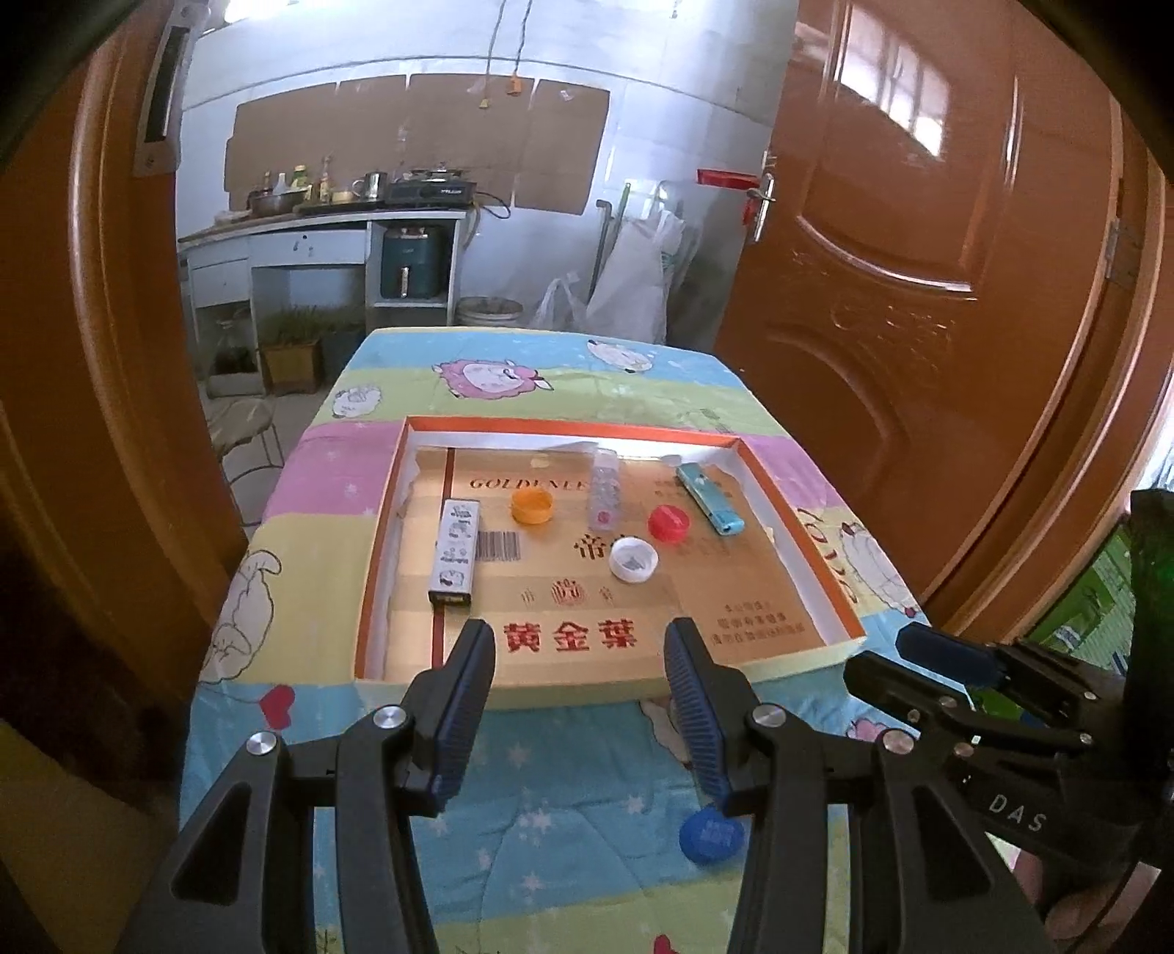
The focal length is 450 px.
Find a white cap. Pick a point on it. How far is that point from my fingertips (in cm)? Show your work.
Where the fingertips would meet: pixel (582, 631), depth ≈ 13.1 cm
White cap: pixel (633, 558), depth ≈ 28.7 cm
Forward = object depth − fingertip depth = 28.7 − 13.1 = 15.6 cm
Right of the fingertips ≈ 3.2 cm
Down from the fingertips ≈ -0.6 cm
Distance = √(forward² + right² + down²) = √(15.6² + 3.2² + (-0.6)²) = 15.9 cm
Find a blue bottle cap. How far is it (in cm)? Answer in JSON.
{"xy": [711, 836], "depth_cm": 16.2}
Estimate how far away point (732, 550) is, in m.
0.327
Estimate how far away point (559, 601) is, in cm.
26.6
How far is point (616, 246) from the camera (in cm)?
144.6
